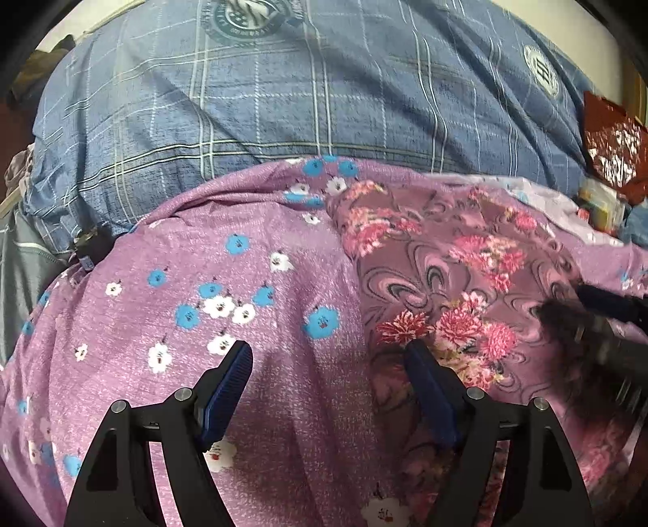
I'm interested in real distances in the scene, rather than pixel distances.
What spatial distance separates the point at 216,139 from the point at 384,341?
274 millimetres

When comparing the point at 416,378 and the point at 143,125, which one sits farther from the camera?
the point at 143,125

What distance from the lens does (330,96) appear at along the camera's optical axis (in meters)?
0.239

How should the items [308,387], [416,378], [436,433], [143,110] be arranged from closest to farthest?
1. [436,433]
2. [416,378]
3. [308,387]
4. [143,110]

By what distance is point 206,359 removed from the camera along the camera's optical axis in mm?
138

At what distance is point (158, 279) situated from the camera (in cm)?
19.3

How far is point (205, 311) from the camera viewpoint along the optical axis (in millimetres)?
168

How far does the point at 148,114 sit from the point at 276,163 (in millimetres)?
195

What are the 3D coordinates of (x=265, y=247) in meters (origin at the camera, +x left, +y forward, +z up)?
(0.056, 0.219, 0.026)

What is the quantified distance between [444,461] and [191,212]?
30.2 cm

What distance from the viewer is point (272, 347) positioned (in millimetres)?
147

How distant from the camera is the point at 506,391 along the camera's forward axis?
0.090 m

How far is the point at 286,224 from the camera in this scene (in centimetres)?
23.1

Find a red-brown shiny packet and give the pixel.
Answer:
(616, 154)

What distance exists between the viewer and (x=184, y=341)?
145mm

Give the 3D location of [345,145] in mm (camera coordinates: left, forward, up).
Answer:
(-21, 263, 153)

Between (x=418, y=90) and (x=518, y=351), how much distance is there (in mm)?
304

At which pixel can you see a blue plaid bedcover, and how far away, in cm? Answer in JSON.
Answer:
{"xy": [308, 93], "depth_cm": 23.5}

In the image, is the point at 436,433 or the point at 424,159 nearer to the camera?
the point at 436,433
